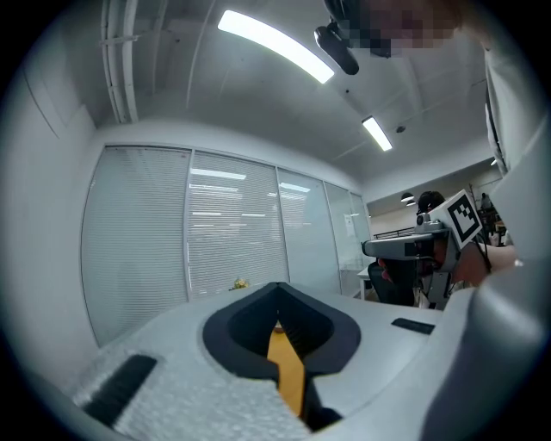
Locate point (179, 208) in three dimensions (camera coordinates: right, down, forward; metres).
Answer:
(-0.888, -0.105, 1.056)

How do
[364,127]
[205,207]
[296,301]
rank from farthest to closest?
[364,127] > [205,207] > [296,301]

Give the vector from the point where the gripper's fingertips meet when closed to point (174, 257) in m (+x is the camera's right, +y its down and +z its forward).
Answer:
(-0.879, 0.283, 0.832)

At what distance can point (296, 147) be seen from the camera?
2180 mm

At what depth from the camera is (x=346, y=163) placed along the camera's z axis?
3.246m

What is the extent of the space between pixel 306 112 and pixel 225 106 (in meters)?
1.396

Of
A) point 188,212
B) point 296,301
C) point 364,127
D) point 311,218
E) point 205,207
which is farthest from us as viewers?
point 364,127

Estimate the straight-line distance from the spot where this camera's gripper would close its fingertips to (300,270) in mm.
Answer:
1637

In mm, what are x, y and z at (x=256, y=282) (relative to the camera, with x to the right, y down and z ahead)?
(-186, 661, 1280)

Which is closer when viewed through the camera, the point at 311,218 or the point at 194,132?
the point at 194,132

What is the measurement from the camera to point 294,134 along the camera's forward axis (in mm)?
2227

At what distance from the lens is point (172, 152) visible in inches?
42.97

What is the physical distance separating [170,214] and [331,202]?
7.946ft

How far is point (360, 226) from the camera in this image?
9.322 feet

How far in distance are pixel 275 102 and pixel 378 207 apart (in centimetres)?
440.5

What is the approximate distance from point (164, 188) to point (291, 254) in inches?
61.35

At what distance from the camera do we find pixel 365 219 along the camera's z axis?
123.55 inches

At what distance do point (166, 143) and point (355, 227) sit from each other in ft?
11.595

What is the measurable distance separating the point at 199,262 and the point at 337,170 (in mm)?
3245

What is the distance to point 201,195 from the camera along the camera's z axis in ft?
3.913

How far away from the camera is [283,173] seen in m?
1.846

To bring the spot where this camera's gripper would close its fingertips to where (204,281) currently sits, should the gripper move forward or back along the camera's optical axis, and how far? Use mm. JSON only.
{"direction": "forward", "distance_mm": 922}

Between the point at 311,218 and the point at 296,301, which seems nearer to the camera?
the point at 296,301

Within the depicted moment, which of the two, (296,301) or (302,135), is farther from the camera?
(302,135)

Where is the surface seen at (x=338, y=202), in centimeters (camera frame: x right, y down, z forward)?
(130.9, -33.6, 248.9)

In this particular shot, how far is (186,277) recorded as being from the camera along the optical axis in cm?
94.9

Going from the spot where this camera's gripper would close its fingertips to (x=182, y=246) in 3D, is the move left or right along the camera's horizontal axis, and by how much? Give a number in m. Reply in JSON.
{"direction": "left", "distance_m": 0.823}
